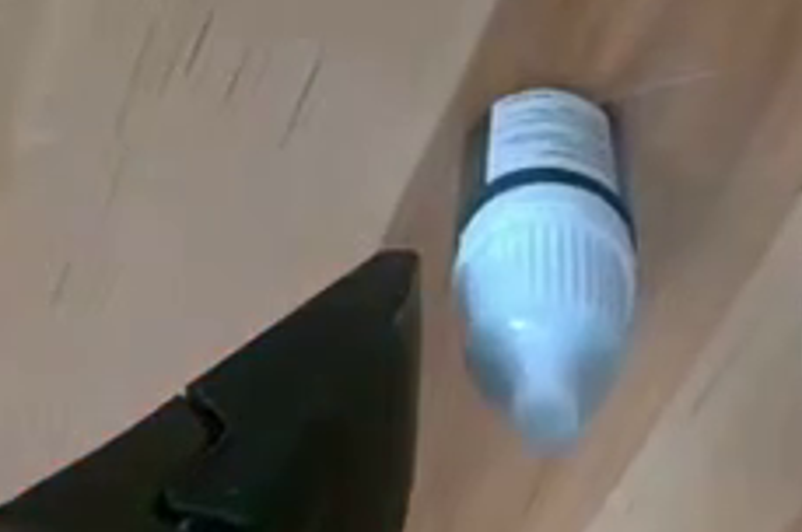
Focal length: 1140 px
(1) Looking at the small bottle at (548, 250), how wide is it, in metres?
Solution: Around 0.017 m
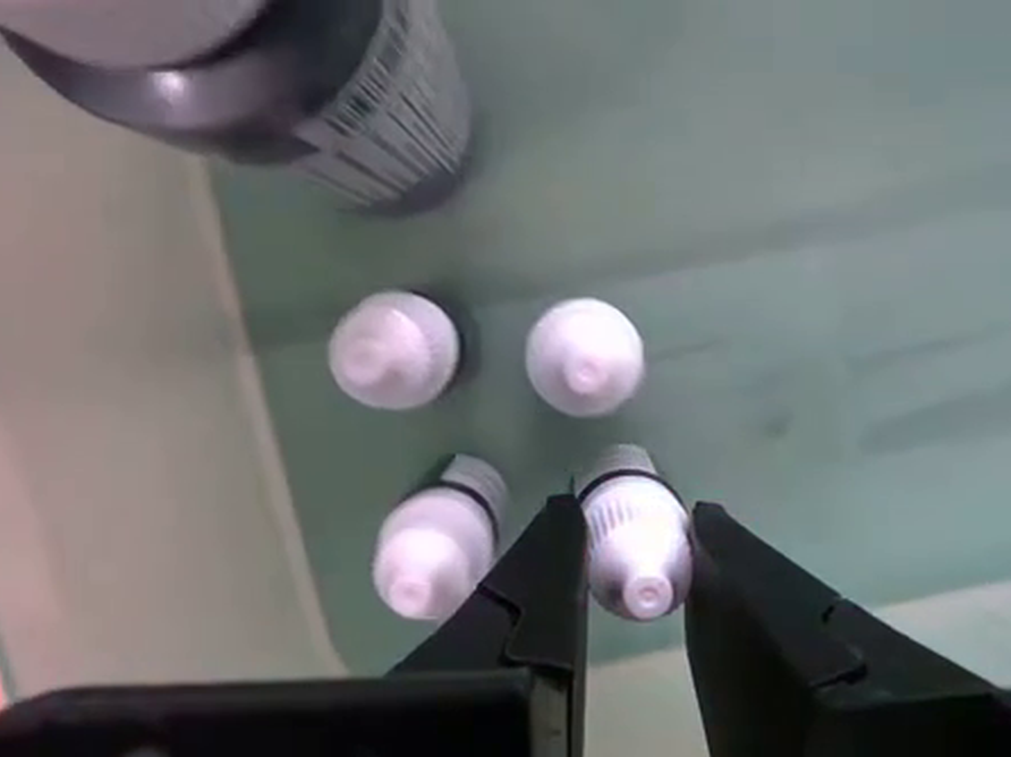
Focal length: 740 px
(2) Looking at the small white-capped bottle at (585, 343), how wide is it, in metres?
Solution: Around 0.018 m
